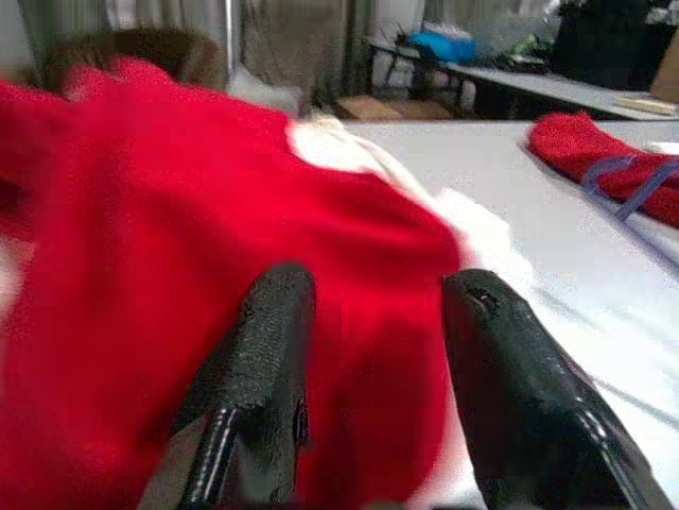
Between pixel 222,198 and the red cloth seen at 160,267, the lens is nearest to the red cloth seen at 160,267.
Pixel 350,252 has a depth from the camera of 12.2 cm.
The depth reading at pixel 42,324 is 8.3 cm.
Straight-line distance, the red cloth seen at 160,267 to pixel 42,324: 2.6 cm.
